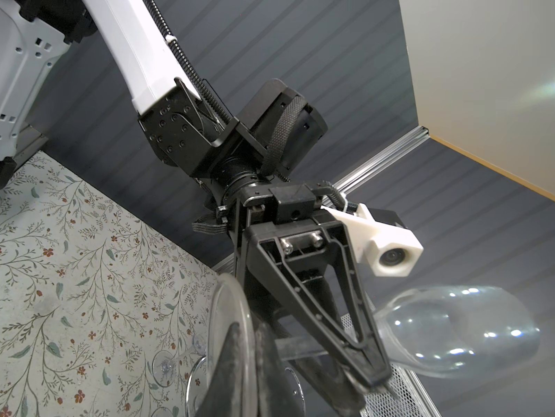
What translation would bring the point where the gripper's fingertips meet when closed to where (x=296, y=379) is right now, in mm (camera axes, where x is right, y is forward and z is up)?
(59, 565, -390)

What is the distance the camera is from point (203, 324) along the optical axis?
2.383 ft

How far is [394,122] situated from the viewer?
2.825 ft

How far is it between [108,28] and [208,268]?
822 millimetres

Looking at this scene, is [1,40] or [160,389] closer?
[1,40]

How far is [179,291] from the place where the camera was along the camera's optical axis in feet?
2.313

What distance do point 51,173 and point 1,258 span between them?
244 mm

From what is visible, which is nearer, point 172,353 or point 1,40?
point 1,40

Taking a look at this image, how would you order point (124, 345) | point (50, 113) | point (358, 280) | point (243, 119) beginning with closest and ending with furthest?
point (358, 280)
point (243, 119)
point (124, 345)
point (50, 113)

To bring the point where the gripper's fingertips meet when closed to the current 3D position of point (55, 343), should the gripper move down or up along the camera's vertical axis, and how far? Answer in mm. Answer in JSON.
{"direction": "down", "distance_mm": 170}

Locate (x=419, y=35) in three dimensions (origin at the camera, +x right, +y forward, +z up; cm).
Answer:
(37.1, 65.6, 42.9)

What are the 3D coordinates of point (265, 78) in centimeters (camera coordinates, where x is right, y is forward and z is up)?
(-3.8, 63.7, 33.8)

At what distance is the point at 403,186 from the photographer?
84.4 centimetres

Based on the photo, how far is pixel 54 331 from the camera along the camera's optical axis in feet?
1.210

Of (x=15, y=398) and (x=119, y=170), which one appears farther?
(x=119, y=170)

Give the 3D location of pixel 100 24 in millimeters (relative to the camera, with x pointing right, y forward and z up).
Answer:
(-183, 216, 177)

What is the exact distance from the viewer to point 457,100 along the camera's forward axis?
2.292 feet

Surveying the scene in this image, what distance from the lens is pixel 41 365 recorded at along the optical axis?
333 millimetres

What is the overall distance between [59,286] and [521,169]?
3.623ft

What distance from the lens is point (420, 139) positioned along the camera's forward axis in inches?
35.57

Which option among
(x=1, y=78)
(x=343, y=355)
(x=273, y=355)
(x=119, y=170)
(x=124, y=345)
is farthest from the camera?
(x=119, y=170)

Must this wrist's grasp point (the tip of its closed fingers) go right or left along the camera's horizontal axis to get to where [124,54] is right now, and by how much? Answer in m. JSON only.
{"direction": "left", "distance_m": 0.140}

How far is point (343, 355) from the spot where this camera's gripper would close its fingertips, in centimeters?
5.1

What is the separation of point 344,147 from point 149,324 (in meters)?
0.785

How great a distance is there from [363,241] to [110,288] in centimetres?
57.1

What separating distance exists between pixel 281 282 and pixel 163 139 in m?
0.165

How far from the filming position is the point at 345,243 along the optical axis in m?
0.159
